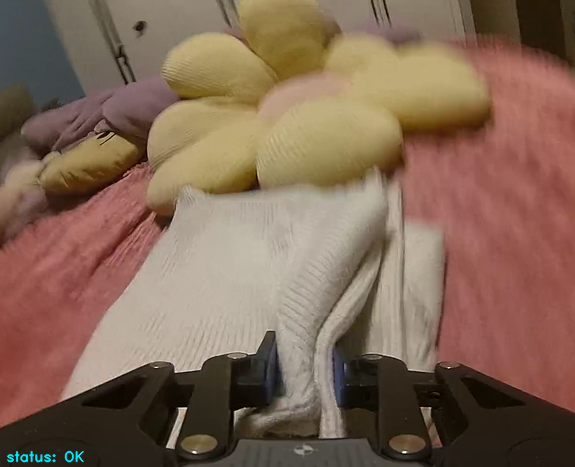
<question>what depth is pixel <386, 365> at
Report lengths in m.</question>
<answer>0.089 m</answer>
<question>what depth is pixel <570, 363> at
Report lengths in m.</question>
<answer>0.122 m</answer>
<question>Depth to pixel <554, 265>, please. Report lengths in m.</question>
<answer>0.169 m</answer>
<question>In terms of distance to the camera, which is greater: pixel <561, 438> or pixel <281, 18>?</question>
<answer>pixel <281, 18></answer>
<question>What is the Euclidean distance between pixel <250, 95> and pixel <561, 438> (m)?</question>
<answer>0.561 m</answer>
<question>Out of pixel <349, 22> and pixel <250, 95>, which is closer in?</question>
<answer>pixel <250, 95></answer>
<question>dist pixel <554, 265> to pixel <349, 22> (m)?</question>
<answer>1.876 m</answer>
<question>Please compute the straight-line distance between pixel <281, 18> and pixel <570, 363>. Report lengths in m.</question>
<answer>0.586 m</answer>
